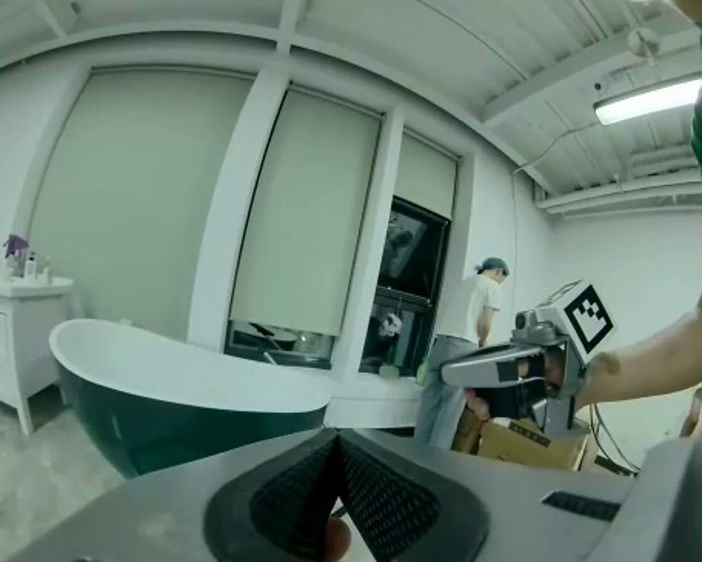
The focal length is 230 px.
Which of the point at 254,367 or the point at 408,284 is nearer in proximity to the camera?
the point at 254,367

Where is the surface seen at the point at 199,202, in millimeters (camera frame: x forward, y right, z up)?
(1350, -982, 549)

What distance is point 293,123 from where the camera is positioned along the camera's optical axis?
5.185ft

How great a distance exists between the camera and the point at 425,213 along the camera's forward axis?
2.002m

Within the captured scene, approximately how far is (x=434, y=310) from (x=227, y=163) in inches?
76.84

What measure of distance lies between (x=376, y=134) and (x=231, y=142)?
113.1 centimetres

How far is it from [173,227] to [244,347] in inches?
37.74

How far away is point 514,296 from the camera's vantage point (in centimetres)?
209.5

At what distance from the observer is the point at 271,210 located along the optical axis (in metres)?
1.519

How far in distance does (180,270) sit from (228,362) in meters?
0.693

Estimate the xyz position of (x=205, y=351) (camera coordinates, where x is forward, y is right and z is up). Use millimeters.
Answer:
(1113, -812, -378)

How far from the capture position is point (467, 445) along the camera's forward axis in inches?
48.73

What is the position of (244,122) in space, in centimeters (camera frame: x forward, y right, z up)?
(130.2, -66.0, 104.8)

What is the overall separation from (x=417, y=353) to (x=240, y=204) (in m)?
1.856

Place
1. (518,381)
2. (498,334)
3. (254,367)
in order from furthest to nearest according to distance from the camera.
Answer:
(498,334) → (254,367) → (518,381)

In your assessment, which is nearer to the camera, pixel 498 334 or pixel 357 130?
pixel 357 130

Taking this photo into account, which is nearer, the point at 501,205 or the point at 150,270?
the point at 150,270

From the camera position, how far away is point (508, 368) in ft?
0.629

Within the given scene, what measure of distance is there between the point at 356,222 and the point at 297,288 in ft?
2.140

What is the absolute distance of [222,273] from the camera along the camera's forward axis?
124.6cm

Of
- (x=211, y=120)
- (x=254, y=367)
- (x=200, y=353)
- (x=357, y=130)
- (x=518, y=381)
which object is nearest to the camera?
(x=518, y=381)

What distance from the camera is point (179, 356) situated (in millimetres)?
1020

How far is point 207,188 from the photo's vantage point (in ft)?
4.493
